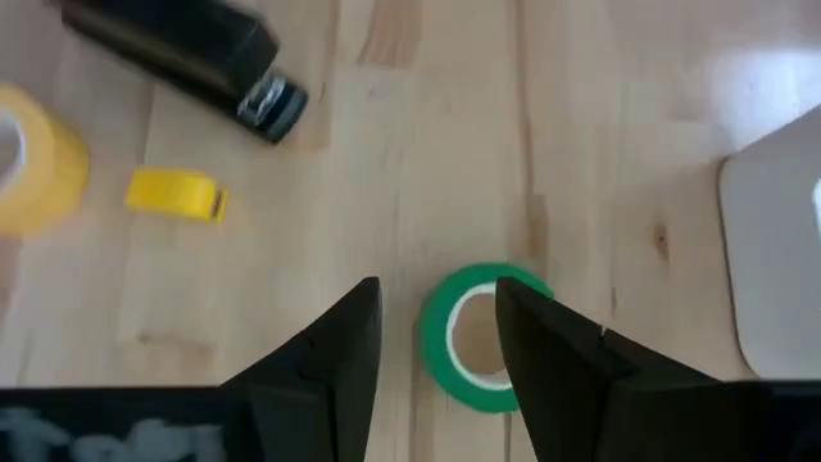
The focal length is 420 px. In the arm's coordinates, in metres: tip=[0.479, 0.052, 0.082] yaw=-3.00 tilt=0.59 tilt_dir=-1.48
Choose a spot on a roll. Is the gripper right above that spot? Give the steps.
Roll: at (481, 336)
Going straight down, the gripper lands at: (426, 312)
Gap right in the picture ≈ 0.025 m
Gap up in the picture ≈ -0.010 m
Picture right, in the arm's axes = (cos(yaw), sin(yaw)) = (cos(-3.00), sin(-3.00)) = (-0.990, -0.141)
Picture up, in the arm's axes = (-sin(yaw), cos(yaw)) = (0.141, -0.990)
Move = gap right × picture right + gap up × picture up = 0.025 × (-0.990, -0.141) + (-0.010) × (0.141, -0.990) = (-0.026, 0.006) m
Target = tip + move = (0.479, 0.052) + (-0.026, 0.006) = (0.453, 0.058) m
Distance to move = √((-0.026)² + 0.006²) = 0.027 m
Lined up (within 0.02 m)? 0.027 ≥ 0.02, so no
